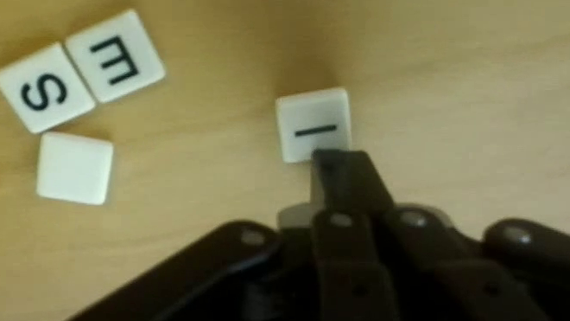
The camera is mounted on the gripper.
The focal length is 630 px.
Before I do anything, I need to know how wide the blank tile is.
I'd say 1.9 centimetres.

Let me know the depth of the blank tile.
Looks like 17.0 centimetres.

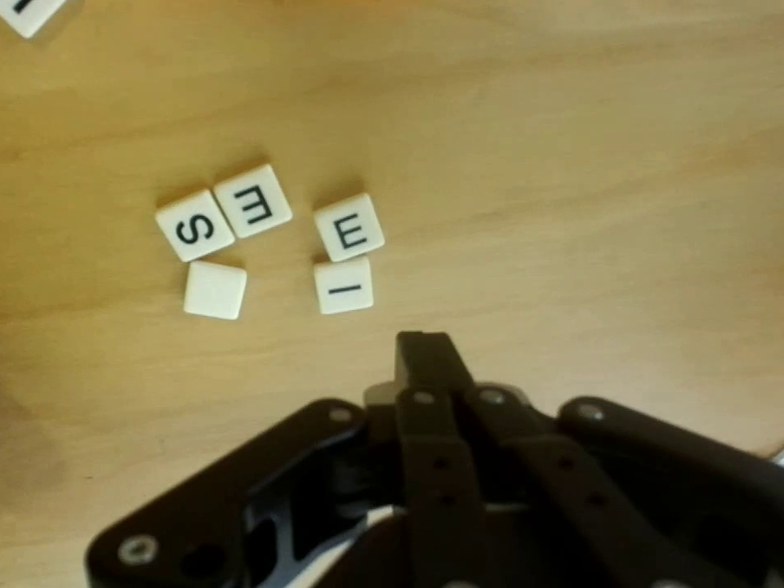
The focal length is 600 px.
Let me know the depth of the blank tile.
Looks like 19.7 centimetres.

